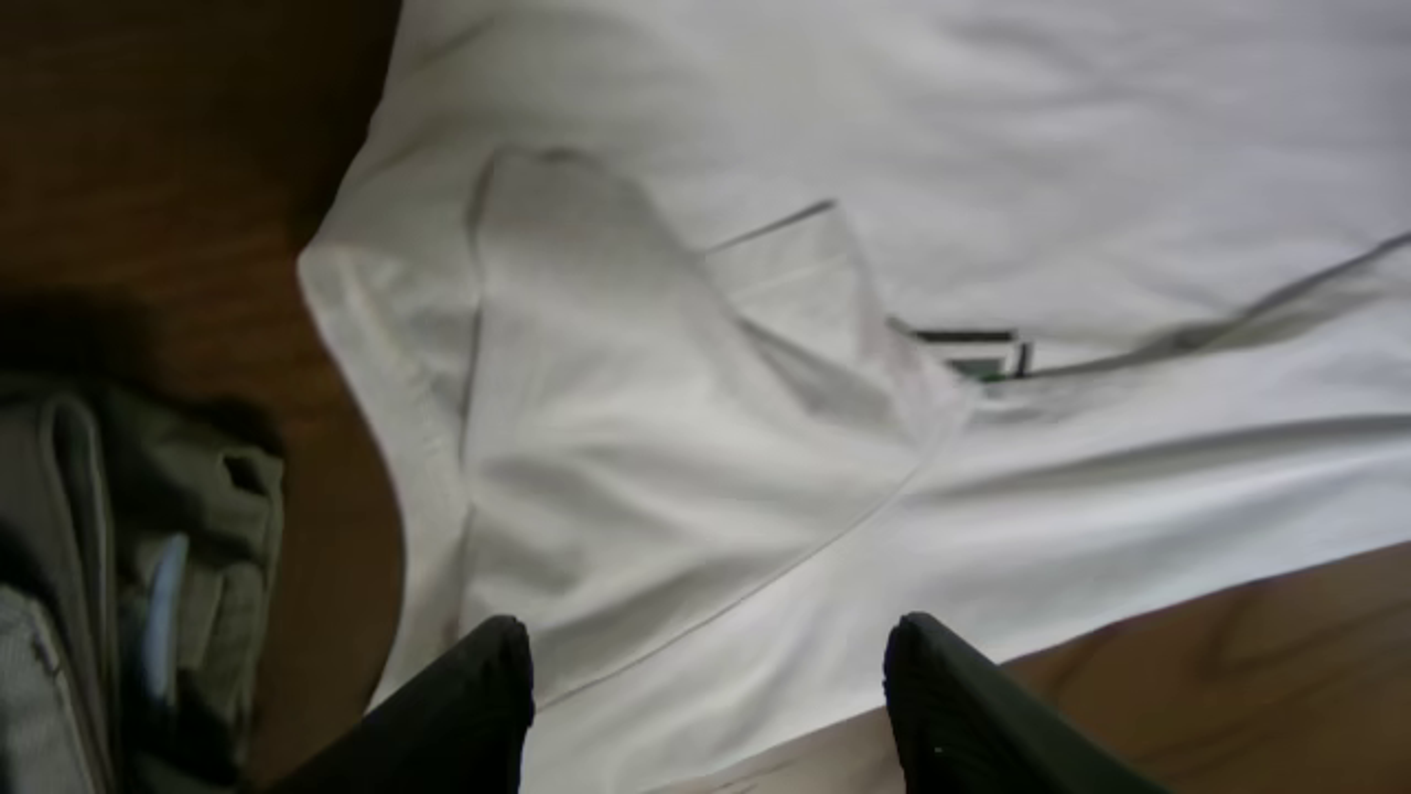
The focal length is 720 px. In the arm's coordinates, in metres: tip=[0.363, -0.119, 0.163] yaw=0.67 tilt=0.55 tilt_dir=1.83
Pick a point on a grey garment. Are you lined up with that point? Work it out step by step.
Grey garment: at (31, 660)
Going straight down, the gripper lands at: (598, 511)
Error right in the image ≈ -0.141 m
Error up in the image ≈ -0.028 m
Image right, in the arm's axes = (cos(yaw), sin(yaw)) = (cos(0.67), sin(0.67)) = (0.784, 0.621)
Image up, in the arm's axes = (-sin(yaw), cos(yaw)) = (-0.621, 0.784)
Move = error right * image right + error up * image up = -0.141 * (0.784, 0.621) + (-0.028) * (-0.621, 0.784) = (-0.093, -0.110) m
Target = tip + move = (0.363, -0.119) + (-0.093, -0.110) = (0.270, -0.229) m
Length of the move = sqrt((-0.093)^2 + (-0.110)^2) = 0.144 m
Lined up (within 0.02 m)? 0.144 >= 0.02, so no
